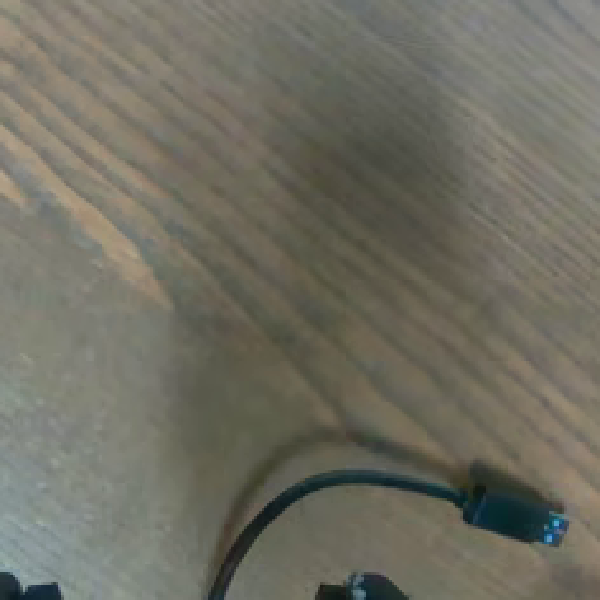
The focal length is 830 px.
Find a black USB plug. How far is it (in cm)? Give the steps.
Location: (507, 509)
Edges: (471, 492), (567, 524)
Size in the image = √((567 − 471)² + (524 − 492)²) = 101 px
Real size ≈ 3.7 cm
Distance from the camera = focal length × real size / size in the image = 830 × 3.7 / 101 = 30.4 cm
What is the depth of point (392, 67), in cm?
32.2
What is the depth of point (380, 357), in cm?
29.7
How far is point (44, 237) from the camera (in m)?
0.286
